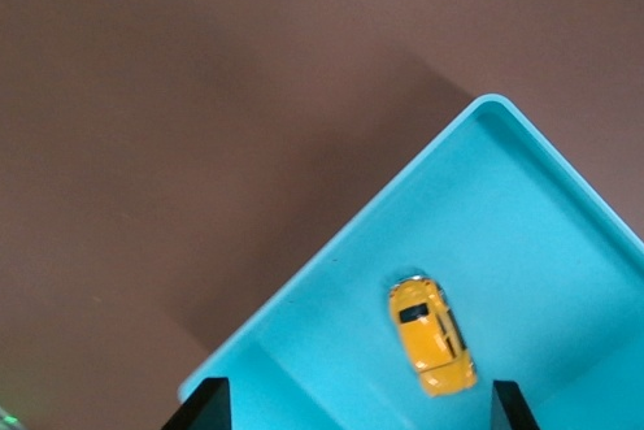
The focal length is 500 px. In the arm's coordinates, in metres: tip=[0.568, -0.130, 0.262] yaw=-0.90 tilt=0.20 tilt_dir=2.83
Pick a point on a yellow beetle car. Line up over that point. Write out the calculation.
Yellow beetle car: at (418, 309)
Where the gripper would land: (434, 215)
Gap right in the image ≈ -0.008 m
Gap up in the image ≈ -0.069 m
Image right, in the arm's axes = (cos(yaw), sin(yaw)) = (cos(-0.90), sin(-0.90)) = (0.622, -0.783)
Image up, in the arm's axes = (-sin(yaw), cos(yaw)) = (0.783, 0.622)
Move = gap right · image right + gap up · image up = -0.008 · (0.622, -0.783) + (-0.069) · (0.783, 0.622) = (-0.059, -0.037) m
Goal = tip + move = (0.568, -0.130) + (-0.059, -0.037) = (0.509, -0.167) m
Length of the move = √((-0.059)² + (-0.037)²) = 0.070 m
Lined up before moving (within 0.02 m)? 0.070 ≥ 0.02, so no
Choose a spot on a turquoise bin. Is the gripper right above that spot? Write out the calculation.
Turquoise bin: at (569, 309)
Where the gripper would land: (434, 215)
Gap right in the image ≈ 0.113 m
Gap up in the image ≈ -0.077 m
Image right, in the arm's axes = (cos(yaw), sin(yaw)) = (cos(-0.90), sin(-0.90)) = (0.622, -0.783)
Image up, in the arm's axes = (-sin(yaw), cos(yaw)) = (0.783, 0.622)
Move = gap right · image right + gap up · image up = 0.113 · (0.622, -0.783) + (-0.077) · (0.783, 0.622) = (0.010, -0.136) m
Goal = tip + move = (0.568, -0.130) + (0.010, -0.136) = (0.578, -0.266) m
Length of the move = √(0.010² + (-0.136)²) = 0.136 m
Lined up (within 0.02 m)? 0.136 ≥ 0.02, so no
